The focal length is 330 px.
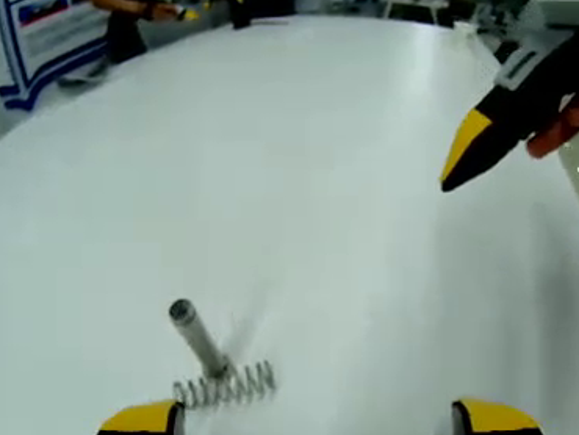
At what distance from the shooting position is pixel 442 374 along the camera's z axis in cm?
14.6

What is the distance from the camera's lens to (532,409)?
4.66 inches

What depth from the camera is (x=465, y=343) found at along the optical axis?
6.21 inches

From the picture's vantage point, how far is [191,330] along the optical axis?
0.417 feet

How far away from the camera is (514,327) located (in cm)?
15.9

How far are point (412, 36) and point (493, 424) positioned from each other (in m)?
1.093

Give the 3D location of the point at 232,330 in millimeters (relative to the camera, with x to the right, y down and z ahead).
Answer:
(-33, 64, 180)

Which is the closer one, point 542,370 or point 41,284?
point 542,370

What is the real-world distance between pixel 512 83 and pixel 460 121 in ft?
0.857

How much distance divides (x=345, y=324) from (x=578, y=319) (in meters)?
0.164

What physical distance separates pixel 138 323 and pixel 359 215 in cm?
17.4

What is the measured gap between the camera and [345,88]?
1.556 ft

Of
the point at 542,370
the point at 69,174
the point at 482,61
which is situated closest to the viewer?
the point at 542,370

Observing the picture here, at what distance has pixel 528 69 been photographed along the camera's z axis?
0.134 meters

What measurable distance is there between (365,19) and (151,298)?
1429mm

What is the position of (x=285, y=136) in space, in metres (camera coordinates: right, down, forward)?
(-0.005, -0.088, 0.355)

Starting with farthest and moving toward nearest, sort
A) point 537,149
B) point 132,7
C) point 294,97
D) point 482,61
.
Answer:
point 132,7 > point 482,61 > point 294,97 > point 537,149

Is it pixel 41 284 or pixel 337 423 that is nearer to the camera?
pixel 337 423

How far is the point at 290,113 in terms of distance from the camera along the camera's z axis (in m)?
0.407

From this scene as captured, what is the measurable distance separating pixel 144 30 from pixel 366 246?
1313 millimetres

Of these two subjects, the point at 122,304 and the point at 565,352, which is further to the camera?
the point at 122,304

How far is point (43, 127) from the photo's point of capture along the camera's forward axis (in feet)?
1.872

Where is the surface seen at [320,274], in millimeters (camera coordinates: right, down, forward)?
(19, 36, 207)
